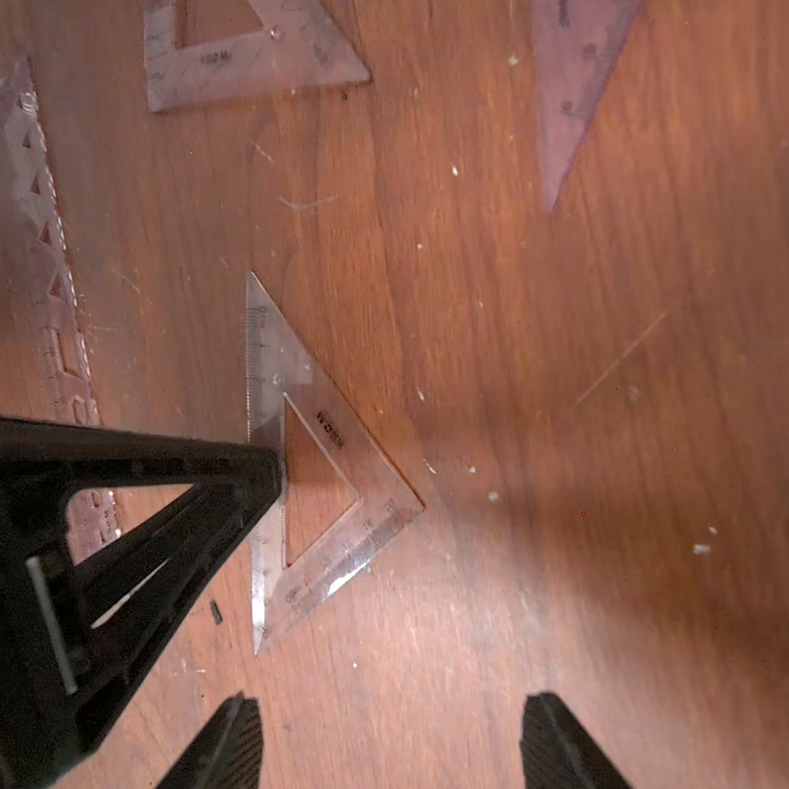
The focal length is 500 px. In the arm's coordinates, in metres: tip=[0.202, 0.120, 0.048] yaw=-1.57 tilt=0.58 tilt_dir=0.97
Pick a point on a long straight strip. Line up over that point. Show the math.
Long straight strip: pixel (50, 271)
Spot straight below the gripper: (476, 632)
Gap right in the image ≈ -0.181 m
Gap up in the image ≈ 0.096 m
Image right, in the arm's axes = (cos(yaw), sin(yaw)) = (cos(-1.57), sin(-1.57)) = (0.001, -1.000)
Image up, in the arm's axes = (-sin(yaw), cos(yaw)) = (1.000, 0.001)
Move = gap right · image right + gap up · image up = -0.181 · (0.001, -1.000) + 0.096 · (1.000, 0.001) = (0.096, 0.181) m
Goal = tip + move = (0.202, 0.120) + (0.096, 0.181) = (0.298, 0.301) m
Length of the move = √(0.096² + 0.181²) = 0.205 m
Lined up before moving (within 0.02 m)? 0.205 ≥ 0.02, so no
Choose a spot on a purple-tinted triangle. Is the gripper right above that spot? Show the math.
Purple-tinted triangle: pixel (577, 77)
Spot straight below the gripper: (476, 632)
Gap right in the image ≈ 0.019 m
Gap up in the image ≈ 0.117 m
Image right, in the arm's axes = (cos(yaw), sin(yaw)) = (cos(-1.57), sin(-1.57)) = (0.001, -1.000)
Image up, in the arm's axes = (-sin(yaw), cos(yaw)) = (1.000, 0.001)
Move = gap right · image right + gap up · image up = 0.019 · (0.001, -1.000) + 0.117 · (1.000, 0.001) = (0.117, -0.019) m
Goal = tip + move = (0.202, 0.120) + (0.117, -0.019) = (0.319, 0.101) m
Length of the move = √(0.117² + (-0.019)²) = 0.119 m
Lined up (within 0.02 m)? 0.119 ≥ 0.02, so no
